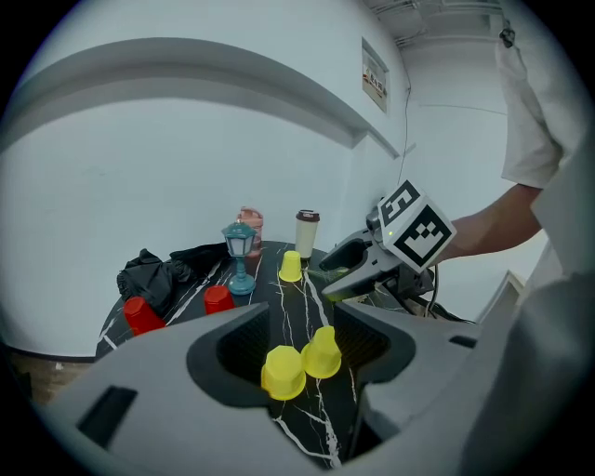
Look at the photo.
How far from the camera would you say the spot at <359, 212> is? About 1062 millimetres
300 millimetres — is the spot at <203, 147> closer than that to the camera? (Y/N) N
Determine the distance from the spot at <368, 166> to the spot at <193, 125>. About 1081 millimetres
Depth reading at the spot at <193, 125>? About 369 millimetres
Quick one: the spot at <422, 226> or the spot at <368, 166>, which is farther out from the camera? The spot at <368, 166>
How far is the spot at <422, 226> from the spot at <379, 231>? About 63 millimetres
